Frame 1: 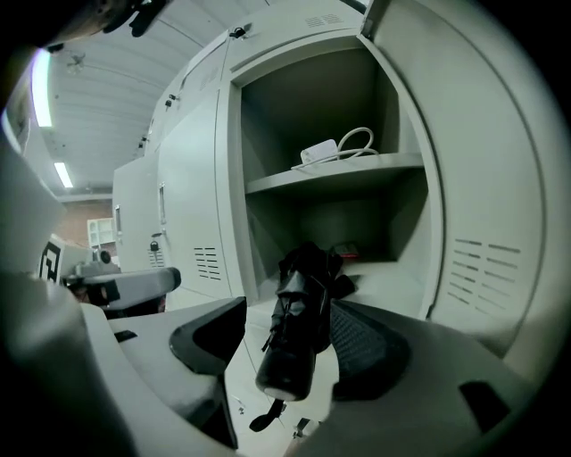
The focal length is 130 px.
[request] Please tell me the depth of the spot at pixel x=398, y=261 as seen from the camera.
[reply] 30 cm.
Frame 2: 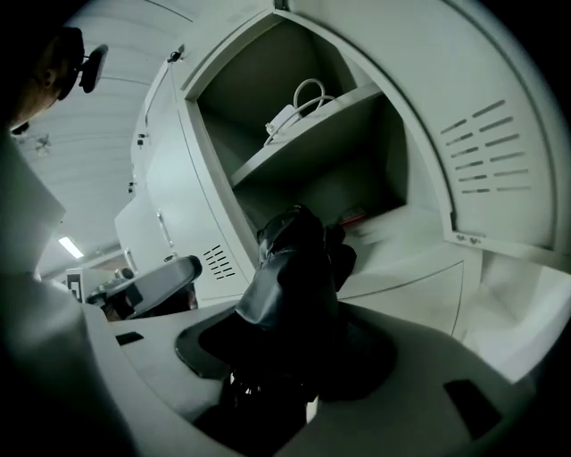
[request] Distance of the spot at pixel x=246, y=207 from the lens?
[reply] 27 cm.
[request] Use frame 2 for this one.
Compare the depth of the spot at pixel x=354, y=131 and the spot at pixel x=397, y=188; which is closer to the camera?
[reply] The spot at pixel x=354, y=131.
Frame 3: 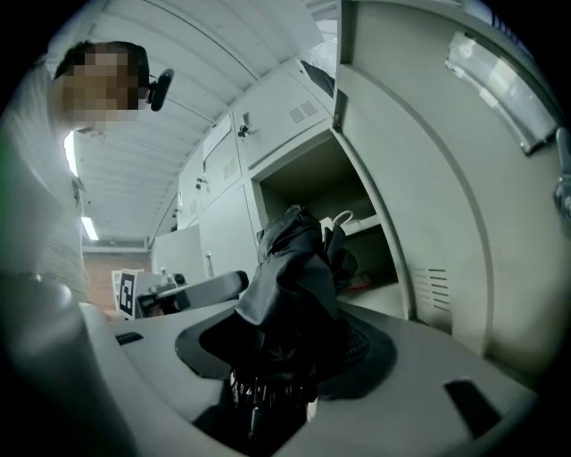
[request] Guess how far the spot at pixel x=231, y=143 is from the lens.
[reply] 44 cm.
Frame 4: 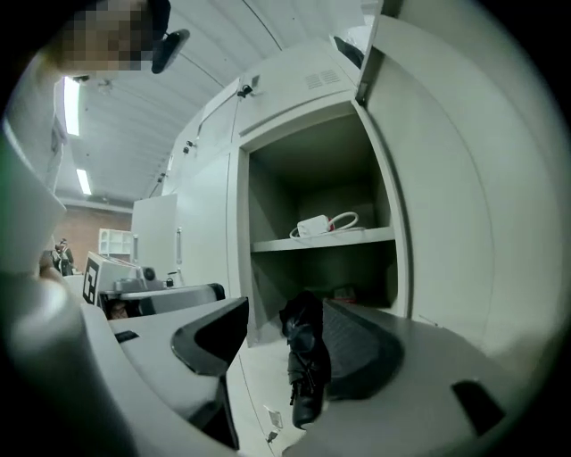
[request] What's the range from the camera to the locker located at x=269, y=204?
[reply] 40 cm.
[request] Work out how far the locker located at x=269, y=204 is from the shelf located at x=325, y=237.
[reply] 23 cm.
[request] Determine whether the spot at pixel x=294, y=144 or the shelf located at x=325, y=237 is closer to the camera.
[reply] The shelf located at x=325, y=237.
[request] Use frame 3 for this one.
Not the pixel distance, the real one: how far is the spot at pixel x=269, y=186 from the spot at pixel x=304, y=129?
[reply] 20 cm.
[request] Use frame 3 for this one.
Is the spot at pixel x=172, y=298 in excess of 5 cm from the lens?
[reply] Yes.
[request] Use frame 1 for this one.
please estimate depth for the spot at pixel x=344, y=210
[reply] 50 cm.
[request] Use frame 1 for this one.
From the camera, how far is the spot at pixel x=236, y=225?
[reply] 20 cm.
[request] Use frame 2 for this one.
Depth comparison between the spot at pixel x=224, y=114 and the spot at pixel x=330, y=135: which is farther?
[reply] The spot at pixel x=224, y=114.
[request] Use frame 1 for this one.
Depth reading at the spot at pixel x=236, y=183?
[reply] 20 cm.
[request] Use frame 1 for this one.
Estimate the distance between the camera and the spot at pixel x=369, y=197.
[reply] 45 cm.
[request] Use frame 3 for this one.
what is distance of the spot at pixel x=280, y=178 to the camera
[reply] 40 cm.
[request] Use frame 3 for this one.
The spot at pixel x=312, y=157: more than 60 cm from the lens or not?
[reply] No.
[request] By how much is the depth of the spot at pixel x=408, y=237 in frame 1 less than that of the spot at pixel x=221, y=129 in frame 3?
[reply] 26 cm.
